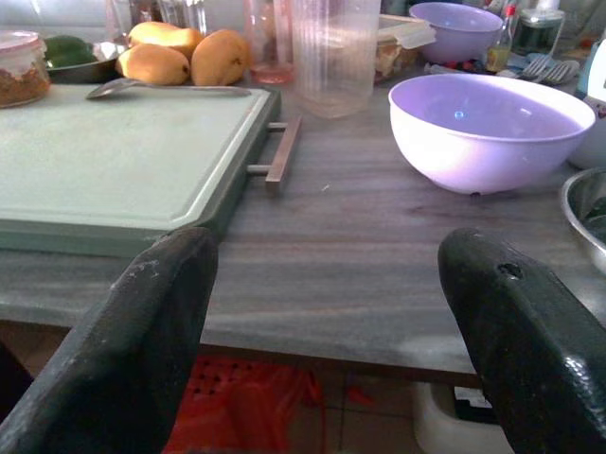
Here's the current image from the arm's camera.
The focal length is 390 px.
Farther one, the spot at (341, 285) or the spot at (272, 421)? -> Farther: the spot at (272, 421)
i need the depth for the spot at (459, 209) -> Around 27.9cm.
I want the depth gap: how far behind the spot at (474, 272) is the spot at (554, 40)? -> Around 51.5cm deeper.
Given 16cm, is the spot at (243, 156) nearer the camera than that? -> No
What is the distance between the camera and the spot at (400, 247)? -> The depth is 24.9cm.
